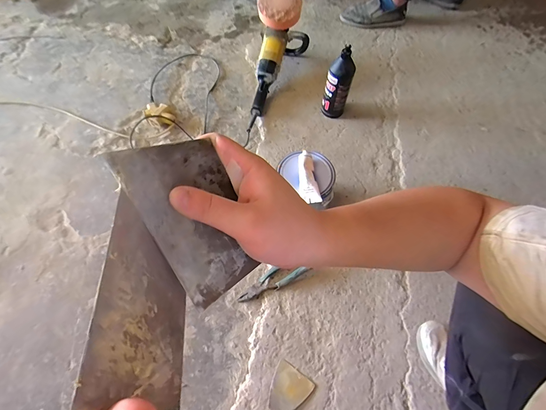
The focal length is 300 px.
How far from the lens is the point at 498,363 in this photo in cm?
34.2

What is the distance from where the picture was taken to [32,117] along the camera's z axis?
3.534ft

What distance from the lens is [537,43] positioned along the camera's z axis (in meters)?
1.12

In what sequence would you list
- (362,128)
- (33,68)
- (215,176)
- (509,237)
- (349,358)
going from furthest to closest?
(33,68) > (362,128) > (349,358) > (509,237) > (215,176)

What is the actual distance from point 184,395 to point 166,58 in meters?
1.22

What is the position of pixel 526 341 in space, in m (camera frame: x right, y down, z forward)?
(0.264, 0.142, 0.310)

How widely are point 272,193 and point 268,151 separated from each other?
814 millimetres

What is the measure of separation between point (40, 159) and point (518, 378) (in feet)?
4.29

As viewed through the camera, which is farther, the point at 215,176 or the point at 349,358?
the point at 349,358

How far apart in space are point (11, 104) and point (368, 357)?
146.9 cm

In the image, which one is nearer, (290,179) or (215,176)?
(215,176)

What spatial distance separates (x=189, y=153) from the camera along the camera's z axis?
226 mm

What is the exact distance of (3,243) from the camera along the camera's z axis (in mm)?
875

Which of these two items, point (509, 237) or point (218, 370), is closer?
point (509, 237)

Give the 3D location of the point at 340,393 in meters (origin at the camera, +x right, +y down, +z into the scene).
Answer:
(0.157, 0.438, 0.691)

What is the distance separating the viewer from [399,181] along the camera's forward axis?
94.9 centimetres

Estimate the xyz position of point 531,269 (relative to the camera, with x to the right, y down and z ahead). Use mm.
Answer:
(227, 56, 261)

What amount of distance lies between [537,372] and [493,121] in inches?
37.70

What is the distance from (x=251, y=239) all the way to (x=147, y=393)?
109mm

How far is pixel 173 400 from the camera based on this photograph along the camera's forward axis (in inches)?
7.18

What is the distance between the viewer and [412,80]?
113.1cm

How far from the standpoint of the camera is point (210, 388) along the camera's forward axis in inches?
28.19

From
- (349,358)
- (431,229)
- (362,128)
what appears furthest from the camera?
(362,128)
